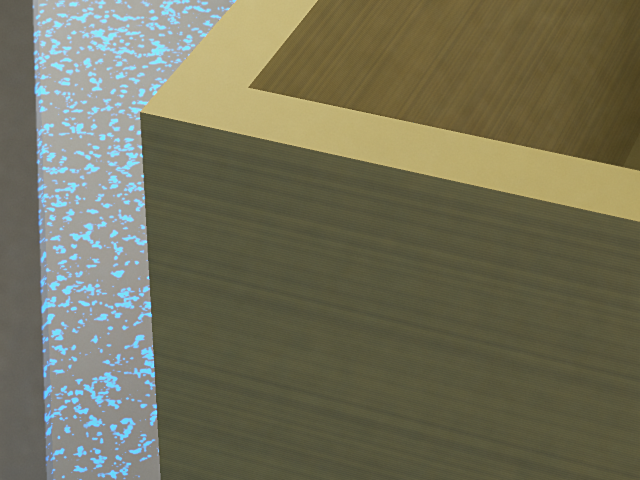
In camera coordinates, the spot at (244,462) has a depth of 39.3 cm.
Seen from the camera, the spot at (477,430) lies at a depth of 36.7 cm.
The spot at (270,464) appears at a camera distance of 39.1 cm.
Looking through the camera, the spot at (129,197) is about 72.1 cm away.
